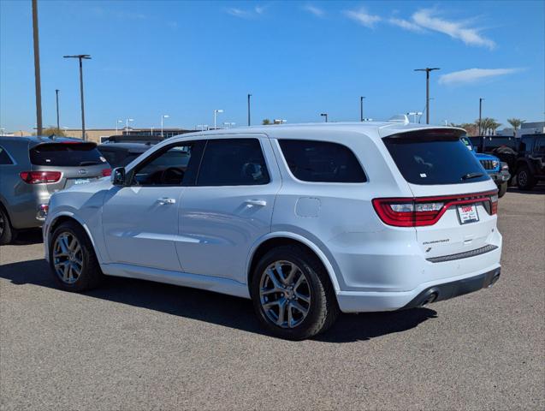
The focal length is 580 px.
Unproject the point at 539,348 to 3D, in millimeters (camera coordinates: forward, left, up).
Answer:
(4496, -2066, -1109)

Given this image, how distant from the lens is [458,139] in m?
4.99

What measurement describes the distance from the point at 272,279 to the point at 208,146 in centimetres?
148

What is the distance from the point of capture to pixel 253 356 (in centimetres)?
438

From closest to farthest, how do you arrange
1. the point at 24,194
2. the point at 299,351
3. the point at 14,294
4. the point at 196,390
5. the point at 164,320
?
the point at 196,390 < the point at 299,351 < the point at 164,320 < the point at 14,294 < the point at 24,194

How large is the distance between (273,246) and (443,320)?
172 centimetres

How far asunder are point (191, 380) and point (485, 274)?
2487 mm

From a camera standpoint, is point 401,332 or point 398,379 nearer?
point 398,379

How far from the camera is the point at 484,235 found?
4781 mm

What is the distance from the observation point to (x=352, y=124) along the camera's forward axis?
489 centimetres

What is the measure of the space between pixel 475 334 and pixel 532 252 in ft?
13.9

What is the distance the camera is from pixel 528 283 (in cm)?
654

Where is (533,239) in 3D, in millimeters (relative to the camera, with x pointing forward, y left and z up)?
(9633, -4327, -560)

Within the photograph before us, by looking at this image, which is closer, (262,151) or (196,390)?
(196,390)

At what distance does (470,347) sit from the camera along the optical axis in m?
4.53

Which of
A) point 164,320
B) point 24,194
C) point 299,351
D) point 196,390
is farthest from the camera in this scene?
point 24,194

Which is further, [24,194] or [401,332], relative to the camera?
[24,194]

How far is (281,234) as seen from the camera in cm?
465

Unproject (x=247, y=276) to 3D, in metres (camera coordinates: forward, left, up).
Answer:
(4.98, 0.21, -0.61)

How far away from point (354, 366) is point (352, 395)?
1.55 feet

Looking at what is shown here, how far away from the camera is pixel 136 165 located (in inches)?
233

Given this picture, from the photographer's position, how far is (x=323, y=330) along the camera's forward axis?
4.65 meters

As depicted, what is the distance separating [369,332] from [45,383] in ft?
8.41
